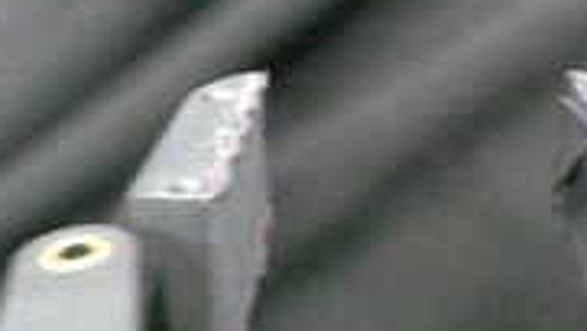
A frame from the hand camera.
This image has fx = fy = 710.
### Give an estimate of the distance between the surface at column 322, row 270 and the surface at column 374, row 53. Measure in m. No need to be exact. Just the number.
0.06

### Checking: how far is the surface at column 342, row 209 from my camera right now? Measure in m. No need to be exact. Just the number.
0.15

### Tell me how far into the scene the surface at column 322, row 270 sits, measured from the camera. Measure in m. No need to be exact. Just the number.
0.15

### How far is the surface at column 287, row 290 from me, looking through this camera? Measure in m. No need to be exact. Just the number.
0.14

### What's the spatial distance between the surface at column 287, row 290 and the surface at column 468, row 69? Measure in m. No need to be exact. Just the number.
0.06

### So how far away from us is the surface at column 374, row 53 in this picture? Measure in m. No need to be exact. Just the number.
0.17

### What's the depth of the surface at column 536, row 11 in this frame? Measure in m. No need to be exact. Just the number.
0.15

